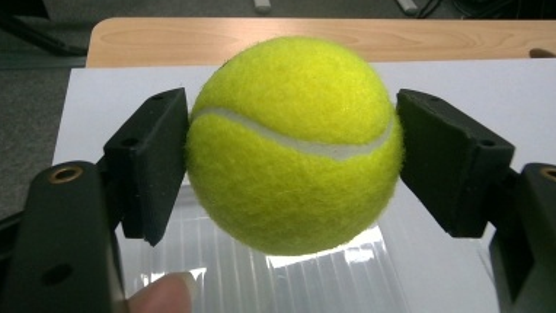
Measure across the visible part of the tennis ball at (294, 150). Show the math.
Actual size ≈ 5.4 cm
Endpoints: (294, 37), (294, 254)
Apparent size = 254 - 37 = 217 px
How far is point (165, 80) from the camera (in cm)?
27.4
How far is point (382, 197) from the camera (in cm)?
7.7
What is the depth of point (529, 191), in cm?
6.3
